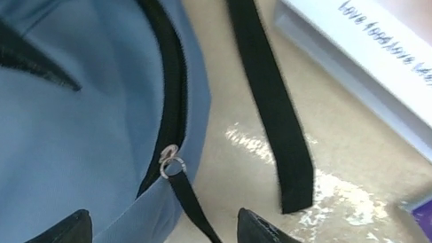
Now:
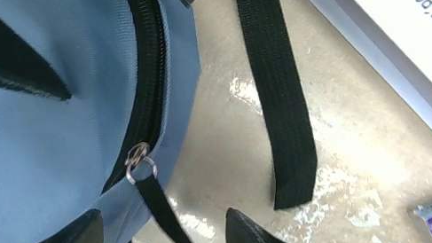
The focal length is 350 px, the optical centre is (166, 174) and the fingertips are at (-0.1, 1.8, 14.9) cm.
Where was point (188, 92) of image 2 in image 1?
[204, 110]
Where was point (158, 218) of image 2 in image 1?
[188, 212]
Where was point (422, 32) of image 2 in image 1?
[383, 60]
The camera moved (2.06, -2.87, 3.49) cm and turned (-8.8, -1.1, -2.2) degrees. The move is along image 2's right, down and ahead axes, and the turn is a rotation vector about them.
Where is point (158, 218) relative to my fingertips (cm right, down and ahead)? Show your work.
Same point in image 1: (188, 212)
Lens distortion: small
Without the rotation = (188, 212) rotated by (8.8, 1.1, 2.2) degrees = (194, 159)
Parallax in y = 159 - 218 = -59 px
Pixels from centre = 159 - 174 = -15 px
Depth = (focal length · move down - pixels from centre · move ahead) / parallax = (350 · (-2.87) - (-15) · 3.49) / (-59) = (-1004.5 - (-52.35)) / (-59) = -952.15 / (-59) = 16.1 cm
Right of the camera = (x - centre x) · depth / focal length = (158 - 166) · 16.1 / 350 = -0.4 cm
Down from the camera = (y - centre y) · depth / focal length = (218 - 174) · 16.1 / 350 = 2.0 cm
From the fingertips = (right, down, depth) - fingertips = (-0.4, 2.0, 16.1) - (-0.1, 1.8, 14.9) = (-0.3, 0.2, 1.2) cm
Would the fingertips close on that exact spot? maybe
